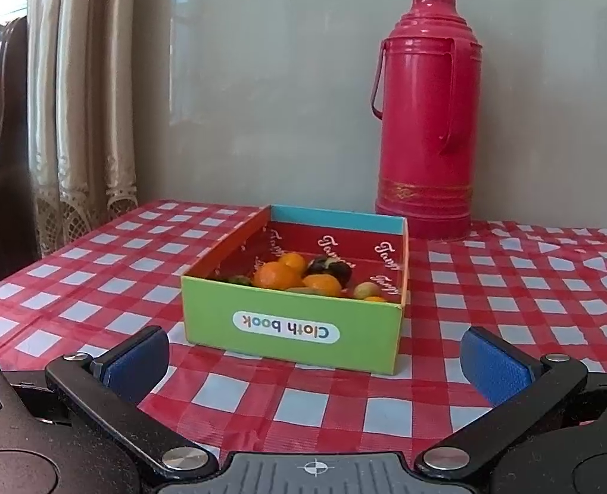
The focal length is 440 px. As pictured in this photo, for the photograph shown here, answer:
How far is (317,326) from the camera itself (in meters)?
0.284

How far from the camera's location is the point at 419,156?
0.537 meters

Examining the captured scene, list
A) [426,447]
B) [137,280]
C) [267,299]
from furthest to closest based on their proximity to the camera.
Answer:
[137,280]
[267,299]
[426,447]

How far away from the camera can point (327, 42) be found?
2.120ft

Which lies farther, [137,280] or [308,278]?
[137,280]

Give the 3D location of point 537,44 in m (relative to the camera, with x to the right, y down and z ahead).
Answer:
(0.366, -0.314, 0.578)

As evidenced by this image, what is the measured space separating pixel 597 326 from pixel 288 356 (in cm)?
27.3

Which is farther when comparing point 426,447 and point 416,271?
point 416,271

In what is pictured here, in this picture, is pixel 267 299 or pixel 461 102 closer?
pixel 267 299

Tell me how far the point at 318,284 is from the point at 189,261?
180 millimetres

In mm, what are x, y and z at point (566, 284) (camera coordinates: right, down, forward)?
(286, 45, 424)

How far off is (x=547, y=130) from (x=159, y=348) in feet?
2.248

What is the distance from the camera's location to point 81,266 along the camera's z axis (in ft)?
1.442

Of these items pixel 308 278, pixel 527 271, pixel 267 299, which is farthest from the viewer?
pixel 527 271

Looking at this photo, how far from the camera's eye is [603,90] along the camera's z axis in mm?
572

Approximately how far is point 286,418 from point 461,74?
1.376ft

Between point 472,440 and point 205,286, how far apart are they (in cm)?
24.7

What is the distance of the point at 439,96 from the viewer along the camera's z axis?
50.2cm

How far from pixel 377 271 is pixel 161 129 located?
492 millimetres

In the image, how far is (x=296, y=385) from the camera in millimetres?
276

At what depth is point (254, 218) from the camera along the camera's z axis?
44.7 cm

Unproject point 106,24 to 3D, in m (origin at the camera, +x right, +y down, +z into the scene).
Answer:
(-0.334, -0.365, 0.627)

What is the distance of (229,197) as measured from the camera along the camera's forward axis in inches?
29.69
